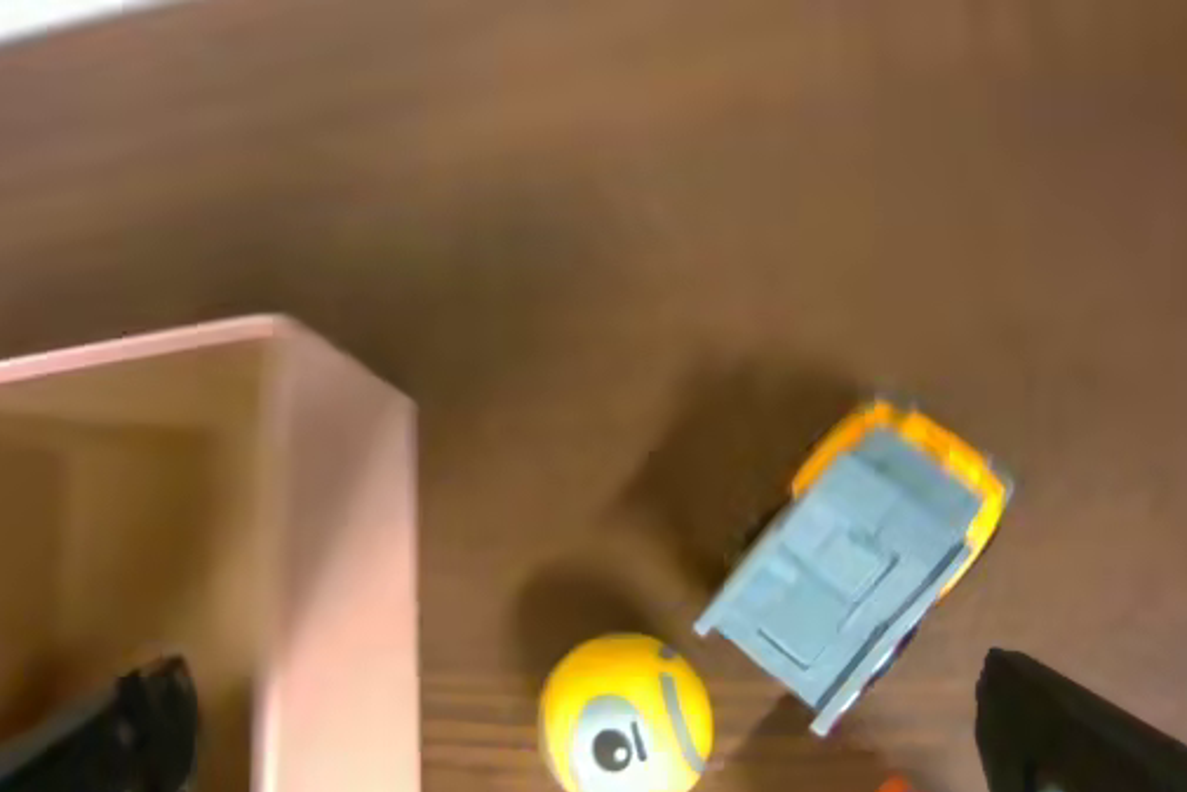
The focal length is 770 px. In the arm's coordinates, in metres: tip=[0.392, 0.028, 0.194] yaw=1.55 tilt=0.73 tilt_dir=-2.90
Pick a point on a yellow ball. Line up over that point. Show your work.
Yellow ball: at (624, 713)
Where the gripper would land: (680, 660)
Offset right in the image ≈ -0.016 m
Offset up in the image ≈ -0.015 m
Image right, in the arm's axes = (cos(yaw), sin(yaw)) = (cos(1.55), sin(1.55)) = (0.021, 1.000)
Image up, in the arm's axes = (-sin(yaw), cos(yaw)) = (-1.000, 0.021)
Move = offset right × image right + offset up × image up = -0.016 × (0.021, 1.000) + (-0.015) × (-1.000, 0.021) = (0.015, -0.016) m
Target = tip + move = (0.392, 0.028) + (0.015, -0.016) = (0.407, 0.012) m
Length of the move = √(0.015² + (-0.016)²) = 0.022 m
Lined up before the move (within 0.02 m)? 0.022 ≥ 0.02, so no
